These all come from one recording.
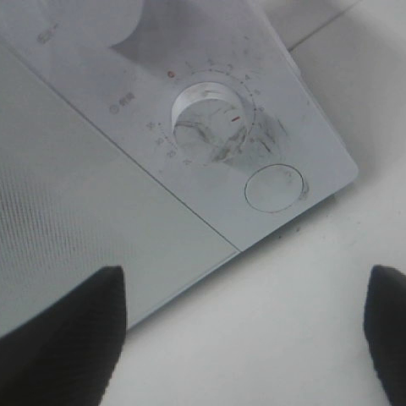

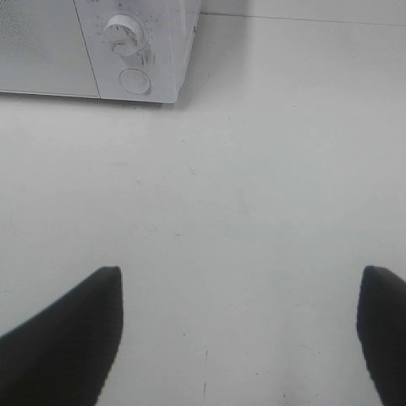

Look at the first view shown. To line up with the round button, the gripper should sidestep right.
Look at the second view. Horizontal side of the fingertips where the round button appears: left
